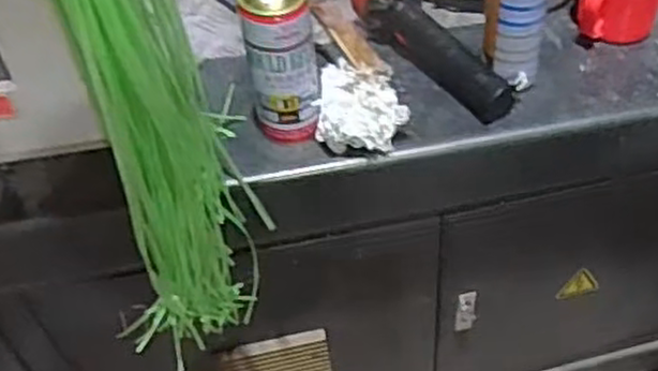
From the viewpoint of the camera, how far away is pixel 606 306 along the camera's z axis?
1.303 m

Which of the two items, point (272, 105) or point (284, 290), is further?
point (284, 290)

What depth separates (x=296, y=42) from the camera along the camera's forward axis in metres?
0.745

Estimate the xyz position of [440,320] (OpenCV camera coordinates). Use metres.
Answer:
(0.164, 0.197, 1.109)

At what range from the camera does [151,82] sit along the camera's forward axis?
61.9cm

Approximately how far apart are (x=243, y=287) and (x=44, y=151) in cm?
27.9

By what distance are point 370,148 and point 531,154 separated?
0.213 meters

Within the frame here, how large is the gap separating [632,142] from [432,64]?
25.3 centimetres

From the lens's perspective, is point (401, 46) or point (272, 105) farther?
point (401, 46)

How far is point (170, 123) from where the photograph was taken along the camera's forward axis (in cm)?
65.8

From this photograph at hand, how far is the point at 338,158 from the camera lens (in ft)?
2.722

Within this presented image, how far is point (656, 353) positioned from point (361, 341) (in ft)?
2.062

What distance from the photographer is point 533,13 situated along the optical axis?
79.7 cm

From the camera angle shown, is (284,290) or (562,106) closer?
(562,106)

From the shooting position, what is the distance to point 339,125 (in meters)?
0.795

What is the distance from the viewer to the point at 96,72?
0.586m

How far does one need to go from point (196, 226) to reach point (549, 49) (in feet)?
1.583

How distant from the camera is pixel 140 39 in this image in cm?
60.0

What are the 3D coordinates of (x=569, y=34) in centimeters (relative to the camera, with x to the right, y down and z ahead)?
(30.1, -18.9, 95.0)

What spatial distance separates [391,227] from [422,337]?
10.10 inches

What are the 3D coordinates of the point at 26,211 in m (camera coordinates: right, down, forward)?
(-0.281, 0.030, 0.813)
